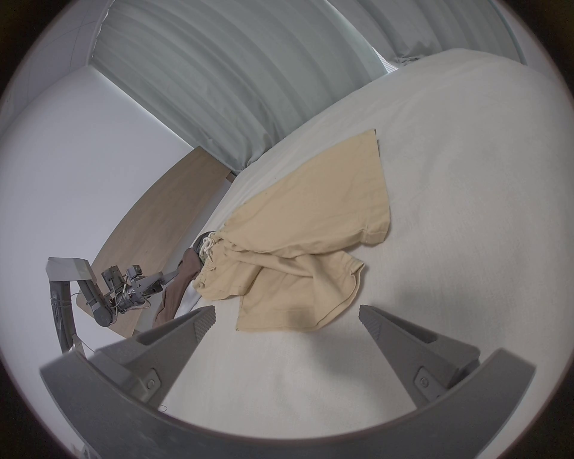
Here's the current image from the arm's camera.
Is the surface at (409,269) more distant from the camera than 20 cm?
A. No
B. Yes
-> A. No
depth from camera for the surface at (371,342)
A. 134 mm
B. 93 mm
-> B. 93 mm
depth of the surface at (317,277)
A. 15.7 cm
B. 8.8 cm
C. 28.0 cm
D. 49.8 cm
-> A. 15.7 cm
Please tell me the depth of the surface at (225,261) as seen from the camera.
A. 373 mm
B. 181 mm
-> A. 373 mm
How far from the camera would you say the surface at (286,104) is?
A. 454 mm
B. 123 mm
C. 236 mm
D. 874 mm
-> D. 874 mm
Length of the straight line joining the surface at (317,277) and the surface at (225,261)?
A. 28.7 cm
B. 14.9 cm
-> A. 28.7 cm
